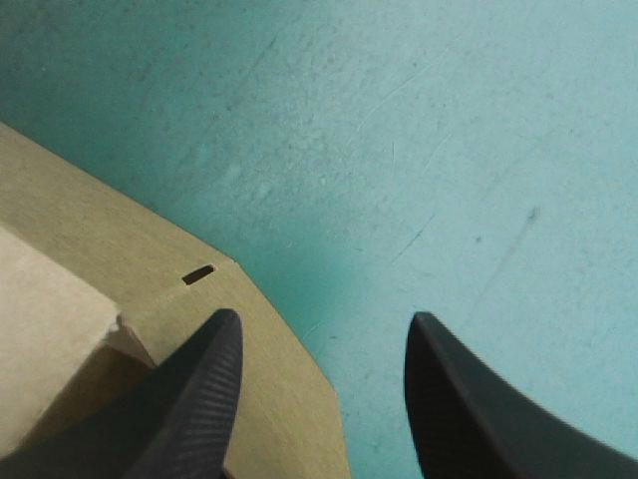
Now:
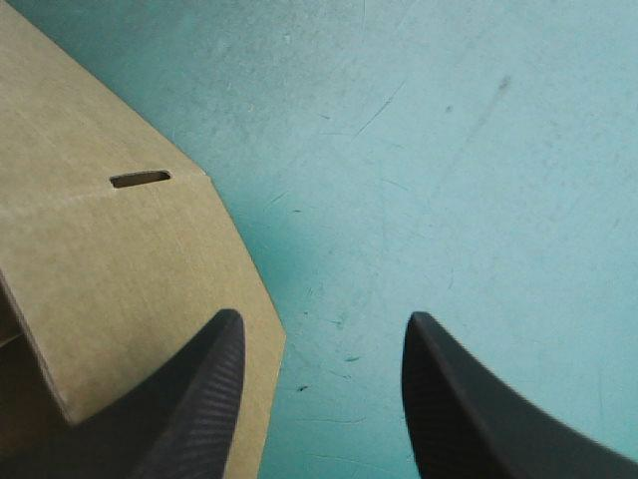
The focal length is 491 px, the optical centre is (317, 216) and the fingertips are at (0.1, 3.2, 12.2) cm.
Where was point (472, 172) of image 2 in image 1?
[504, 299]
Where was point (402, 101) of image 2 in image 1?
[432, 233]
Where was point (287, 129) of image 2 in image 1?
[323, 262]
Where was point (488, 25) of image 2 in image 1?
[514, 160]
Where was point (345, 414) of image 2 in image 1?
out of view
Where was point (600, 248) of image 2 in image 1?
out of view
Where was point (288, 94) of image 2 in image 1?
[324, 230]
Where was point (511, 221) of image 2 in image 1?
[546, 346]
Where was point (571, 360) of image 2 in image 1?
out of view
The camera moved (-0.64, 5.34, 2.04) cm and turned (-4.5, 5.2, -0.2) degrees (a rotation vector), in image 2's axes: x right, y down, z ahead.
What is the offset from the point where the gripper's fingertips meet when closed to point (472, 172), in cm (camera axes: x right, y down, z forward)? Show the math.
Match in image 1: (504, 299)
Lens distortion: small
Corrected for the turn = (504, 299) rotated by (4.5, -5.2, 0.2) degrees = (453, 258)
Parallax in y = 258 - 172 = 86 px
Pixels from centre = 258 - 216 = 42 px
Depth = (focal length · move down - pixels from centre · move ahead) / parallax = (491 · 5.34 - 42 · 2.04) / 86 = (2621.94 - 85.68) / 86 = 2536.26 / 86 = 29.5 cm
Right of the camera = (x - centre x) · depth / focal length = (472 - 317) · 29.5 / 491 = 9.3 cm
Down from the camera = (y - centre y) · depth / focal length = (172 - 216) · 29.5 / 491 = -2.6 cm
Offset = (right, down, depth) - fingertips = (9.3, -2.6, 29.5) - (0.1, 3.2, 12.2) = (9.2, -5.8, 17.3) cm
Between the fingers? no
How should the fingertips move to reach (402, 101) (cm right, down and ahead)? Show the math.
Match in image 1: (432, 233)
Lens distortion: small
Corrected for the turn = (432, 233) rotated by (4.5, -5.2, 0.2) degrees = (386, 195)
Parallax in y = 195 - 101 = 94 px
Pixels from centre = 195 - 216 = -21 px
Depth = (focal length · move down - pixels from centre · move ahead) / parallax = (491 · 5.34 - (-21) · 2.04) / 94 = (2621.94 - (-42.84)) / 94 = 2664.78 / 94 = 28.3 cm
Right of the camera = (x - centre x) · depth / focal length = (402 - 317) · 28.3 / 491 = 4.9 cm
Down from the camera = (y - centre y) · depth / focal length = (101 - 216) · 28.3 / 491 = -6.6 cm
Offset = (right, down, depth) - fingertips = (4.9, -6.6, 28.3) - (0.1, 3.2, 12.2) = (4.8, -9.8, 16.1) cm
Between the fingers? no
